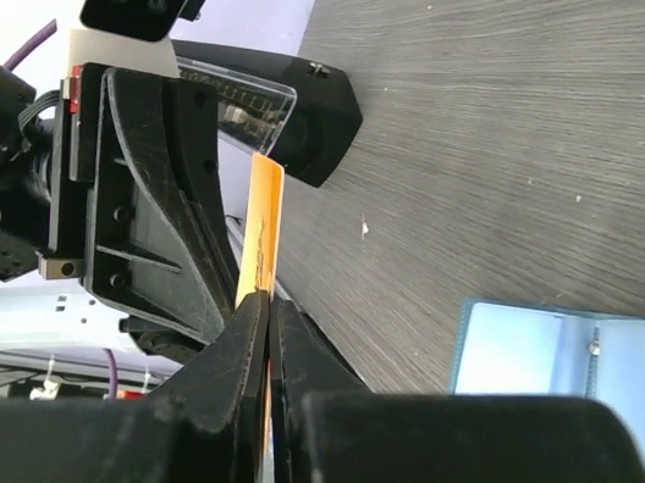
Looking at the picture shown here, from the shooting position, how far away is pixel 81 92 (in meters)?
0.208

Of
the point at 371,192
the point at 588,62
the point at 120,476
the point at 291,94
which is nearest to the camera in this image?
the point at 120,476

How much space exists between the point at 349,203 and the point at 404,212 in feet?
0.289

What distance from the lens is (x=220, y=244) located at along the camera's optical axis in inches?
8.10

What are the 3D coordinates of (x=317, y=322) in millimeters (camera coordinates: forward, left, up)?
(487, 6, -75)

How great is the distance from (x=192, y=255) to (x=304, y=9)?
615 mm

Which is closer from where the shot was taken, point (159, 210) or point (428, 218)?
point (159, 210)

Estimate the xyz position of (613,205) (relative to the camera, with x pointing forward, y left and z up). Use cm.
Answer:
(25.8, -13.5, 1.7)

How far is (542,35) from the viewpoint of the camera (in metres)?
0.323

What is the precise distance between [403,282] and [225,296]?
213 millimetres

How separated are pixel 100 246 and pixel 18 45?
21.97 inches

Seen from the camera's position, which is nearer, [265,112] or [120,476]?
[120,476]

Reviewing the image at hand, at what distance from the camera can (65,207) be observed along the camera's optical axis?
224mm

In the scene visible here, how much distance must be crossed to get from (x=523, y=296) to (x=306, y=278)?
0.269 metres

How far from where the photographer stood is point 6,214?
29.1 cm

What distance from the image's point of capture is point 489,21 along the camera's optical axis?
0.370 metres

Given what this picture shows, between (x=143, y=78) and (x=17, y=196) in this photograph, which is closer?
(x=143, y=78)

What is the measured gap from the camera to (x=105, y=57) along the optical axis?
8.87 inches

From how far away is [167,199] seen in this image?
20.3 centimetres

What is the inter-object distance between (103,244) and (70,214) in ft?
0.081

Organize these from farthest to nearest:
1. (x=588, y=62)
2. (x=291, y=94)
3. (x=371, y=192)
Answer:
(x=291, y=94) > (x=371, y=192) > (x=588, y=62)

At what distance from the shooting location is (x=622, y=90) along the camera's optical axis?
268 millimetres

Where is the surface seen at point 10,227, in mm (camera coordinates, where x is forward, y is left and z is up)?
(292, 182, 8)
